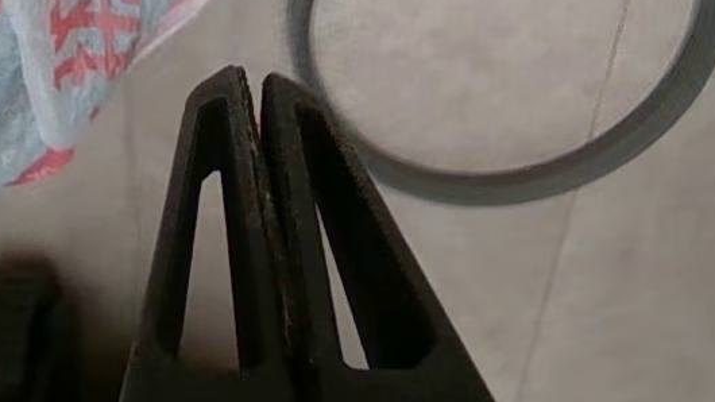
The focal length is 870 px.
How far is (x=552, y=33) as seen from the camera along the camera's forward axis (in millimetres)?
551

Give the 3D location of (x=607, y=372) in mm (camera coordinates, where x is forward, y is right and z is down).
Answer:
(729, 186, 131)

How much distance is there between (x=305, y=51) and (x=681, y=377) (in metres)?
0.407

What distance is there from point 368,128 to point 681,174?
0.687ft

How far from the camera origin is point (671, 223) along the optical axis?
646 millimetres

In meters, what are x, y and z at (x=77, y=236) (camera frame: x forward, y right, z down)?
(0.606, -0.201, 0.027)

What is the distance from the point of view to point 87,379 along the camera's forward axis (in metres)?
0.686

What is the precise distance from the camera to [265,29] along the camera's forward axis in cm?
52.6

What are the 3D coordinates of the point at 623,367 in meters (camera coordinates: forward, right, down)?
(0.726, 0.197, 0.126)

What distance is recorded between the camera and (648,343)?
0.713 metres

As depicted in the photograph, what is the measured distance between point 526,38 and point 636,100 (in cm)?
8.6

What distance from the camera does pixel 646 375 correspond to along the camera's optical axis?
0.733 m

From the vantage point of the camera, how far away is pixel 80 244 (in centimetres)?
61.1

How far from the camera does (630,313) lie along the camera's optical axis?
0.693 meters

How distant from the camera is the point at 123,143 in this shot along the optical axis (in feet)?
1.851

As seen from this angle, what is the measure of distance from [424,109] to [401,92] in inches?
0.81

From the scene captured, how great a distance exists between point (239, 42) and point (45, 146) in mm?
286

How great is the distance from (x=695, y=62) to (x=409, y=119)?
0.173 meters
